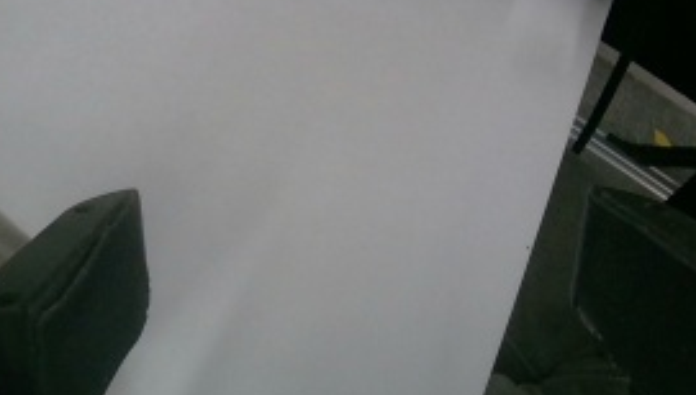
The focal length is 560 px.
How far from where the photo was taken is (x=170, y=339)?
0.201 m

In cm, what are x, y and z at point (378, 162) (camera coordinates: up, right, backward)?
(1.7, 1.5, -27.8)

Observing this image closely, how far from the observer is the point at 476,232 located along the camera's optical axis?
283 millimetres

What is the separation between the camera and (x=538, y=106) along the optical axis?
0.347 meters

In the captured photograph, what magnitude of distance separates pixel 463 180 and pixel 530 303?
19.5cm

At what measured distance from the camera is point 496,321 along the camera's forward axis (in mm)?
263

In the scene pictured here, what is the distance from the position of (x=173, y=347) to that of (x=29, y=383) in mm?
147

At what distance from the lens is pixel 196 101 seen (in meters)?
0.251

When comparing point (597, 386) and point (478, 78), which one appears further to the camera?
point (597, 386)

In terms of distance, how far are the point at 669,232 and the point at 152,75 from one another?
0.730ft

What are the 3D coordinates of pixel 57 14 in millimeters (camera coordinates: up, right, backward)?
(84, -133, -242)

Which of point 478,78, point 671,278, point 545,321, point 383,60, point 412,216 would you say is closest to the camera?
point 671,278

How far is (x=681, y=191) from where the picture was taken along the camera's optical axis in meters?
0.611

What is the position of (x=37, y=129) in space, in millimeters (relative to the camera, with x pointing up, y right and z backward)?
(27, -125, -215)

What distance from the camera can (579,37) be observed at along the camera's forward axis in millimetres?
399

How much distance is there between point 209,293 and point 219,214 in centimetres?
3.5

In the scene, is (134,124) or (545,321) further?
(545,321)

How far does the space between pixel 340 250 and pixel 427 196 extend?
2.34 inches

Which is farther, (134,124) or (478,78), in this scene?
(478,78)

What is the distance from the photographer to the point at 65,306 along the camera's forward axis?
6.5 centimetres

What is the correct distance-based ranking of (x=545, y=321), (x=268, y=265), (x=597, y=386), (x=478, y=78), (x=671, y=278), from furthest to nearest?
(x=545, y=321), (x=597, y=386), (x=478, y=78), (x=268, y=265), (x=671, y=278)

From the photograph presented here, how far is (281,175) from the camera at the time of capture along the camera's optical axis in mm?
252

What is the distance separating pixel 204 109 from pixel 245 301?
0.300 ft
